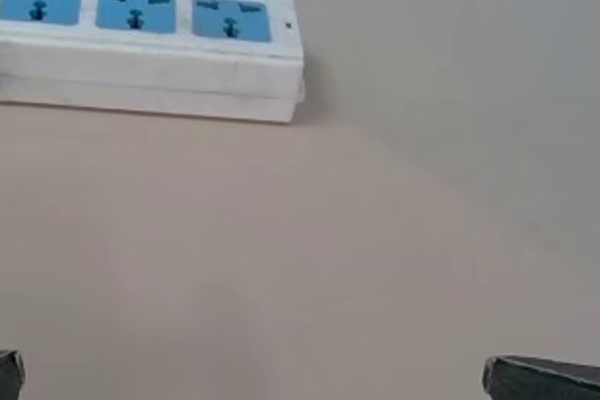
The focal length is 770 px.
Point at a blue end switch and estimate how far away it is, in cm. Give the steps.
Location: (232, 20)
Endpoints: (193, 16), (269, 23)
Apparent span = sqrt((269 - 193)^2 + (23 - 16)^2) = 76 px
Actual span: about 3.3 cm
Depth = focal length * actual span / apparent span = 770 * 3.3 / 76 = 33.4 cm
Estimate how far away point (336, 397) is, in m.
0.250
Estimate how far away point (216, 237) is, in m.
0.295
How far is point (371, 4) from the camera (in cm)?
42.0
